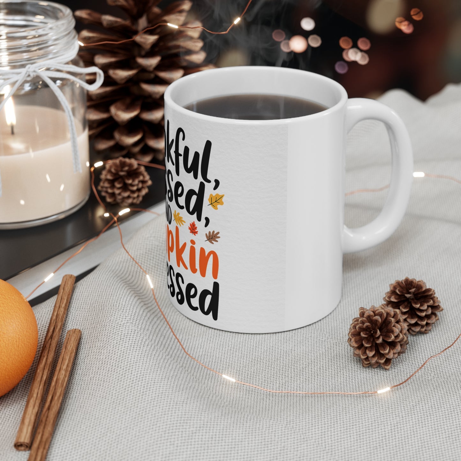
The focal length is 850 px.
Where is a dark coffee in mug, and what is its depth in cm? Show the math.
Location: (255, 106)
Edges: (184, 106), (325, 107)
Size in pixels = sqrt((325 - 184)^2 + (107 - 106)^2) = 141 px
Real size ≈ 6.6 cm
Distance = focal length * real size / size in pixels = 850 * 6.6 / 141 = 39.8 cm
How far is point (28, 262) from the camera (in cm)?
42.7
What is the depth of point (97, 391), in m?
0.35
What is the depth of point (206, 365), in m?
0.37
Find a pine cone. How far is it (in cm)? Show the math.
Location: (378, 336)
Edges: (373, 368), (382, 304)
Size in pixels = sqrt((382 - 373)^2 + (368 - 304)^2) = 65 px
Real size ≈ 2.8 cm
Distance = focal length * real size / size in pixels = 850 * 2.8 / 65 = 36.6 cm
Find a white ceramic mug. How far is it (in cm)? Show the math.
Location: (266, 201)
Edges: (234, 330), (297, 70)
Size in pixels = sqrt((297 - 234)^2 + (330 - 70)^2) = 268 px
Real size ≈ 11.6 cm
Distance = focal length * real size / size in pixels = 850 * 11.6 / 268 = 36.8 cm
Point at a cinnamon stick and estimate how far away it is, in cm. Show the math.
Location: (44, 365)
Edges: (19, 450), (69, 275)
Size in pixels = sqrt((69 - 19)^2 + (450 - 275)^2) = 182 px
Real size ≈ 7.6 cm
Distance = focal length * real size / size in pixels = 850 * 7.6 / 182 = 35.5 cm
